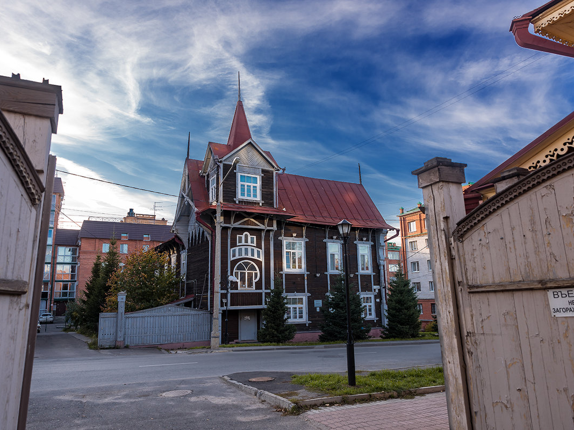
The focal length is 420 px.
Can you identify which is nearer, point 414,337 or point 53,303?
point 414,337

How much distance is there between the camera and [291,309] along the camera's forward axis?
1055 inches

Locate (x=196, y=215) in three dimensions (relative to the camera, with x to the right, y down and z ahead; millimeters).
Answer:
(-5633, 32, 26150)

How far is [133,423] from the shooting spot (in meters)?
6.77

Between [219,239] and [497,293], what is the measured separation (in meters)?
18.1

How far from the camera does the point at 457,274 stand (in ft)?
14.9

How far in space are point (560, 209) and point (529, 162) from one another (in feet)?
7.03

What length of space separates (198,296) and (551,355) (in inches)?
969

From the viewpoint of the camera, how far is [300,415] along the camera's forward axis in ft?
23.2

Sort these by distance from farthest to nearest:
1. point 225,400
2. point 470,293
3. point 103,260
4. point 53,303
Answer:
point 53,303
point 103,260
point 225,400
point 470,293

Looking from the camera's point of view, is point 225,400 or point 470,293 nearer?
point 470,293

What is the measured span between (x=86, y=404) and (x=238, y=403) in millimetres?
2948

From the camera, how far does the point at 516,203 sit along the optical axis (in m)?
4.03

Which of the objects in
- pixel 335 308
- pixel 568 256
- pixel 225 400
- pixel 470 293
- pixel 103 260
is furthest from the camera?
pixel 103 260

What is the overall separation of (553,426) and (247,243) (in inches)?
889

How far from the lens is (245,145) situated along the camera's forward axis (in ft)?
87.8

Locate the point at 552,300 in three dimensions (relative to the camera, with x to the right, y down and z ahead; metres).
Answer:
(2.32, 0.75, 3.71)

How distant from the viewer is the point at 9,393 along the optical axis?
10.1 feet

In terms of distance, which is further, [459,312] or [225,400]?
[225,400]

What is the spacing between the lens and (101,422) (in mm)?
6809

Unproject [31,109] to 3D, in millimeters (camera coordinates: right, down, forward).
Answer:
(-2179, -905, 3550)

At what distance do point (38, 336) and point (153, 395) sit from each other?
1064 inches

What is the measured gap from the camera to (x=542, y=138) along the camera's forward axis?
535cm
